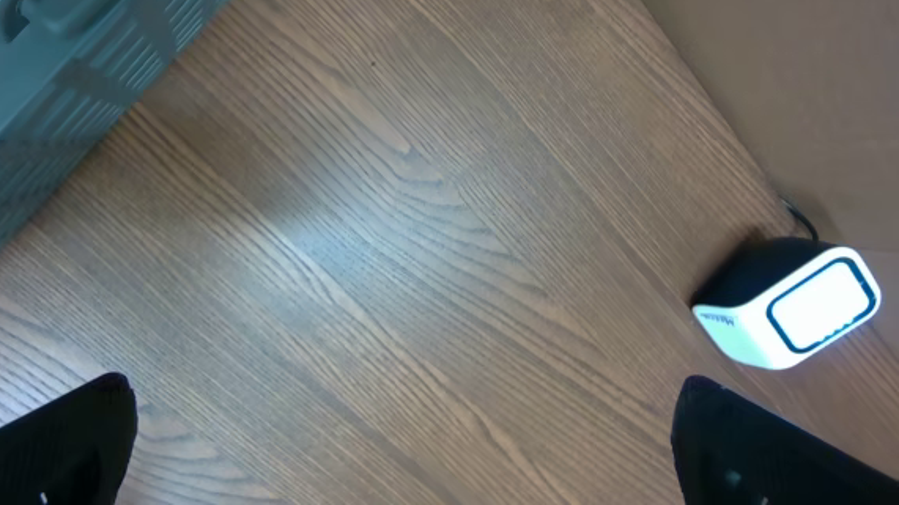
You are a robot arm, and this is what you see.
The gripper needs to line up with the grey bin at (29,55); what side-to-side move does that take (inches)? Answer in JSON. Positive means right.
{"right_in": -3.3}

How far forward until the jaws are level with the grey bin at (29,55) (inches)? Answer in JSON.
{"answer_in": 1.9}

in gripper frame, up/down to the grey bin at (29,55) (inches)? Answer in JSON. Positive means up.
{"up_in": 2.2}

